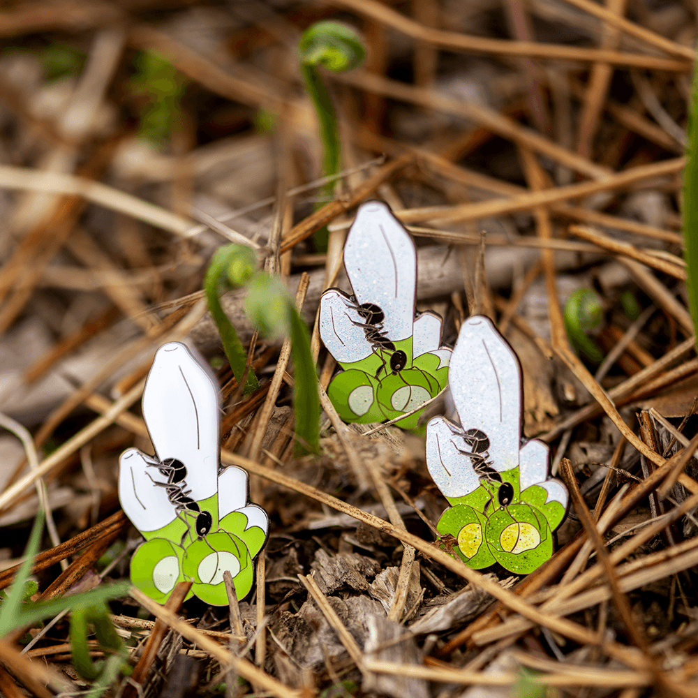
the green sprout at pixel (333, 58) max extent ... 40 mm
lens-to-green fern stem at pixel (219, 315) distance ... 135 mm
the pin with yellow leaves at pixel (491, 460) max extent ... 39 mm
